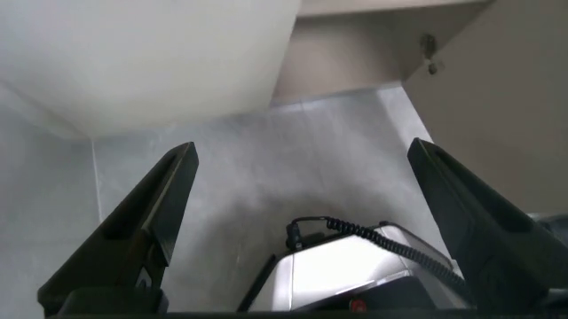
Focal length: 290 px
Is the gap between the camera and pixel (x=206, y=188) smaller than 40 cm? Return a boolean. False
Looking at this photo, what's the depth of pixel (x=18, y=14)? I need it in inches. 9.5 in.
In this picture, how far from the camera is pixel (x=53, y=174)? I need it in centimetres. 47.2 cm.
